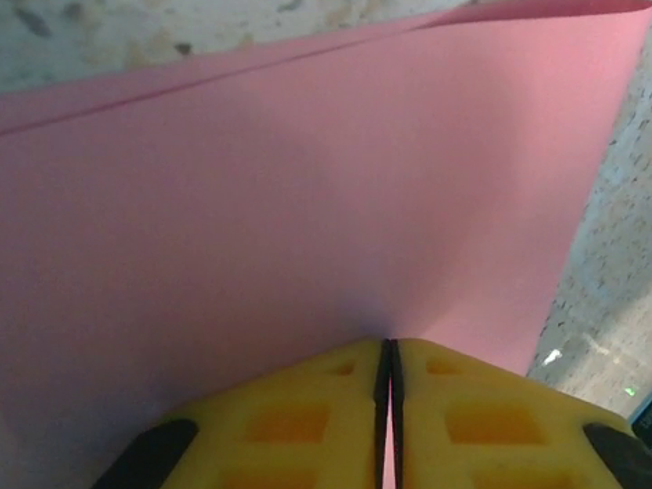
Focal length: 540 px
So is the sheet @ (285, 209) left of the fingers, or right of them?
left
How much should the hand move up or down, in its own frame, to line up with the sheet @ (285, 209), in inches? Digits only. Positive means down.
-1.6
